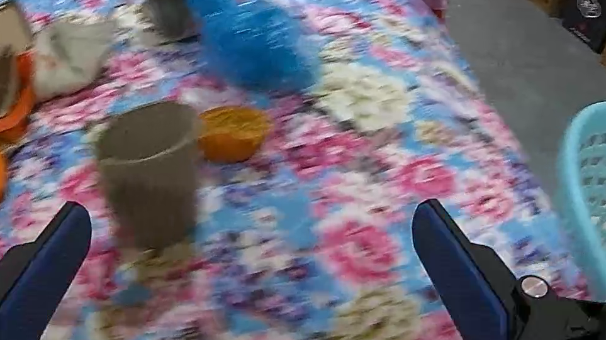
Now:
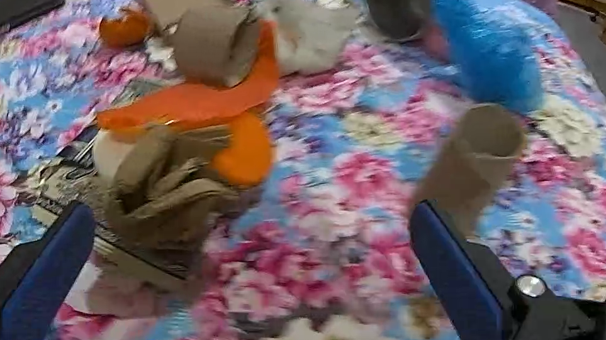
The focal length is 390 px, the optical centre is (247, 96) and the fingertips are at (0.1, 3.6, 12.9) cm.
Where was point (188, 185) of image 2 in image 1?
out of view
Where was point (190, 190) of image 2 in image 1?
out of view
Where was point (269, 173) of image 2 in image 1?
[8, 191]
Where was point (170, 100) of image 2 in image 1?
out of view
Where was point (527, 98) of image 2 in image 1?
[302, 74]
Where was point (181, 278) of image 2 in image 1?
out of view
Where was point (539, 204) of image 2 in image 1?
[292, 196]
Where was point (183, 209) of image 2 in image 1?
out of view
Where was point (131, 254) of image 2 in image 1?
out of view
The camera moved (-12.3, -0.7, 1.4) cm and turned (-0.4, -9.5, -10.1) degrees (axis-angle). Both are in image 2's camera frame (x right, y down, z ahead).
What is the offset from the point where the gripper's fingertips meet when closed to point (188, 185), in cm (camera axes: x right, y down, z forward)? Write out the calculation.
Match in image 1: out of view, so can't triangulate
Depth by eye ~ 13.8 cm
Right of the camera = (x - centre x) * depth / focal length = (188 - 247) * 13.8 / 390 = -2.1 cm
Down from the camera = (y - centre y) * depth / focal length = (185 - 96) * 13.8 / 390 = 3.1 cm
From the fingertips = (right, down, depth) - fingertips = (-2.1, 3.1, 13.8) - (0.1, 3.6, 12.9) = (-2.2, -0.5, 0.9) cm
Between the fingers? maybe
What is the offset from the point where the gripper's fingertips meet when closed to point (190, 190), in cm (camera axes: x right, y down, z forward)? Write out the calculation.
Match in image 1: out of view, so can't triangulate
Depth by eye ~ 13.6 cm
Right of the camera ~ -2.1 cm
Down from the camera ~ 3.4 cm
From the fingertips = (right, down, depth) - fingertips = (-2.1, 3.4, 13.6) - (0.1, 3.6, 12.9) = (-2.2, -0.2, 0.7) cm
Between the fingers? maybe
